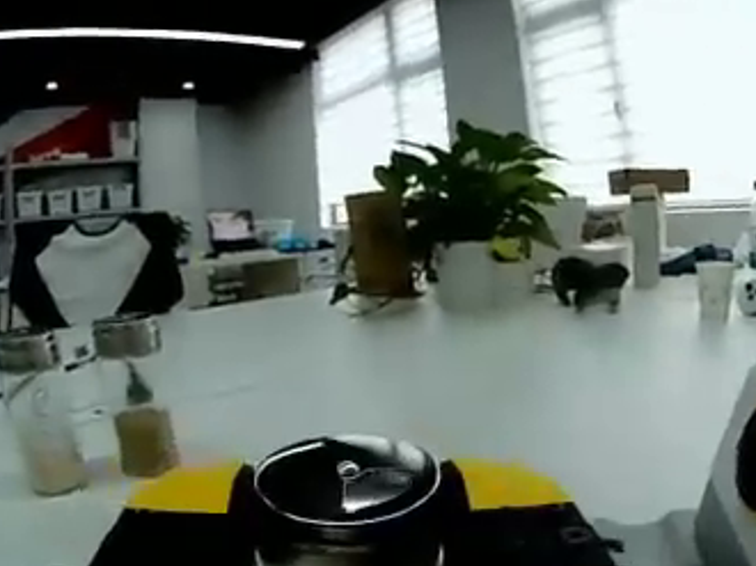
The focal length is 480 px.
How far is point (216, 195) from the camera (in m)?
5.30
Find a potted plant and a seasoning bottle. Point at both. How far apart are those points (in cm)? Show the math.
Potted plant: at (477, 193), depth ≈ 88.2 cm
Seasoning bottle: at (124, 342), depth ≈ 31.7 cm
Difference in the image plane ≈ 43.7 cm
Depth difference = 88.2 - 31.7 = 56.5 cm
Total distance = √(difference in the image plane² + depth difference²) = √(43.7² + 56.5²) = 71.4 cm
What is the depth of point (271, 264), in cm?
338.6
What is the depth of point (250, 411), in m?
0.46
